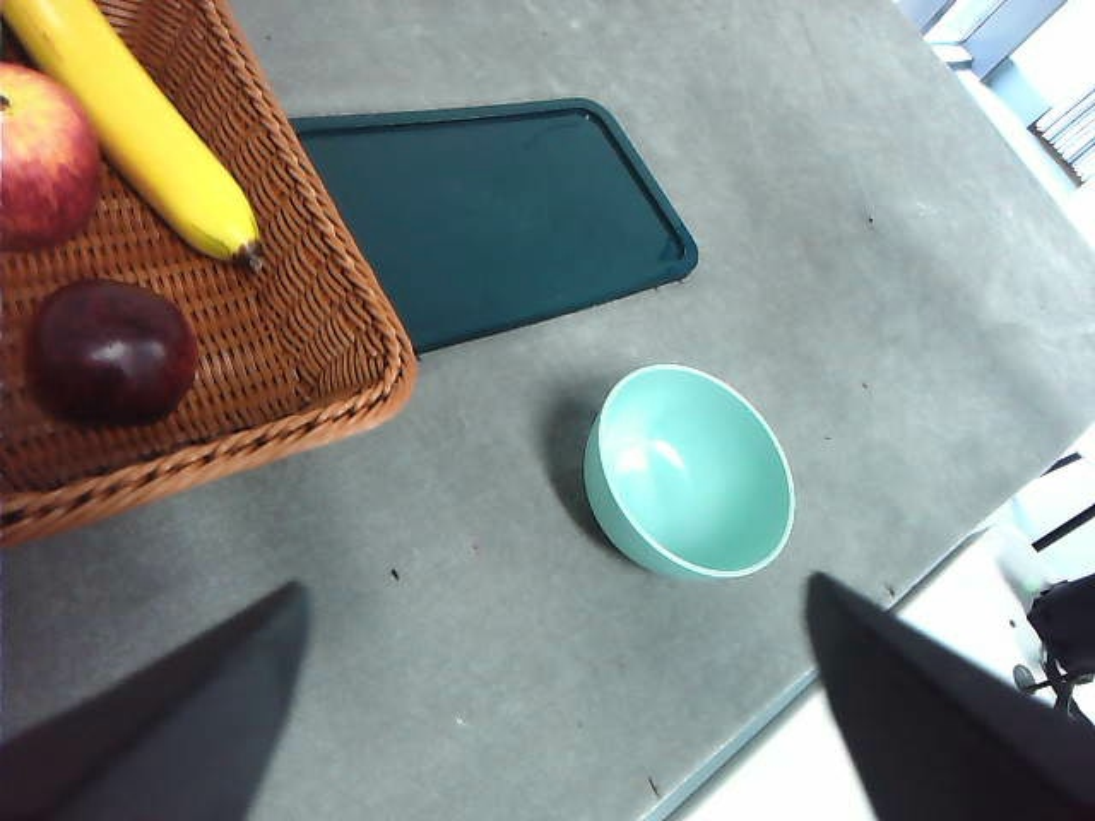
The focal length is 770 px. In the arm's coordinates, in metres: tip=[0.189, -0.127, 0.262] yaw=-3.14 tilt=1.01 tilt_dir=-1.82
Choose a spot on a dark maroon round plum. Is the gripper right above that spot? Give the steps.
Dark maroon round plum: at (112, 351)
Going straight down, the gripper lands at: (334, 812)
Offset right in the image ≈ -0.115 m
Offset up in the image ≈ 0.137 m
Image right, in the arm's axes = (cos(yaw), sin(yaw)) = (cos(-3.14), sin(-3.14)) = (-1.000, -0.002)
Image up, in the arm's axes = (-sin(yaw), cos(yaw)) = (0.002, -1.000)
Move = offset right * image right + offset up * image up = -0.115 * (-1.000, -0.002) + 0.137 * (0.002, -1.000) = (0.115, -0.137) m
New position = tip + move = (0.189, -0.127) + (0.115, -0.137) = (0.304, -0.264) m
Distance to move = sqrt(0.115^2 + (-0.137)^2) = 0.179 m
Lined up (within 0.02 m)? 0.179 >= 0.02, so no
